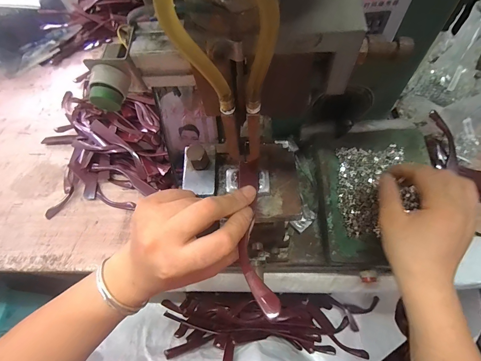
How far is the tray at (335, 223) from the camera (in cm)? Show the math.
Endpoints: (367, 131), (367, 269)
Real size: about 19.6 cm
Size in pixels = 269 - 131 = 138 px
Focal length: about 280 px
Distance from the camera = focal length * real size / size in pixels = 280 * 19.6 / 138 = 39.8 cm
